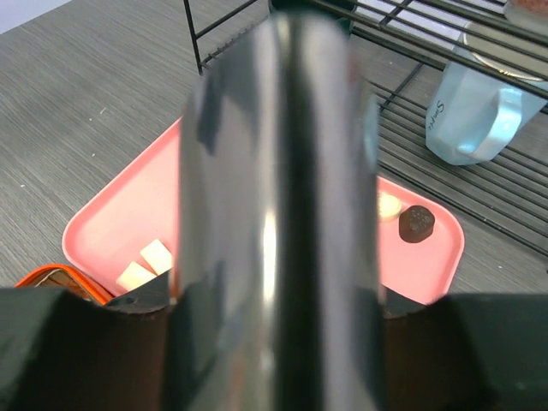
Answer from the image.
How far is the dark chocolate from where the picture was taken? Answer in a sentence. In this image, the depth of the dark chocolate is roughly 29.0 cm.
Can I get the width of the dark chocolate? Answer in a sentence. The span of the dark chocolate from edge to edge is 2.8 cm.
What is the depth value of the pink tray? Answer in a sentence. Measured from the camera, the pink tray is 31.3 cm away.
